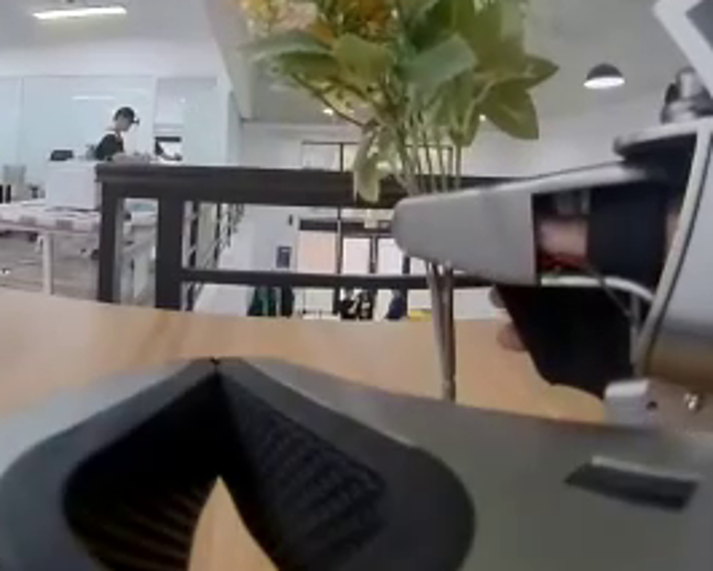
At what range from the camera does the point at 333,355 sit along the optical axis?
23.37 inches

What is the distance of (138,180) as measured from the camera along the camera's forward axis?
0.74m

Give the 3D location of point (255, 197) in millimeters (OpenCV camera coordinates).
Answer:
(-207, -184, 836)

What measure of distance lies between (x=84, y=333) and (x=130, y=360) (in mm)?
113

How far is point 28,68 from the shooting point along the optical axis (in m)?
3.35

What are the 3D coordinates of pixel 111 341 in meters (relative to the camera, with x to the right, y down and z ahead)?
(-0.331, 0.097, 0.511)

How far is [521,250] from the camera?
136mm

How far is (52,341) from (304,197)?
0.58 meters

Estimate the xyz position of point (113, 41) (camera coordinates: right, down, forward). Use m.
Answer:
(-2.786, -2.915, 3.639)

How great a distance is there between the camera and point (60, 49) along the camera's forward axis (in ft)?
11.25

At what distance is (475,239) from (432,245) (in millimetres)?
18

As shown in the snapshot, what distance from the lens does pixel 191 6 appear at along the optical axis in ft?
12.52

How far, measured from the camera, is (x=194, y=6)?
3.83 meters

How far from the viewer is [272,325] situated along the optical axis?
0.67m

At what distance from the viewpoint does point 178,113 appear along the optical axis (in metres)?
4.13

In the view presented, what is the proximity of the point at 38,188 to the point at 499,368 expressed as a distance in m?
5.12
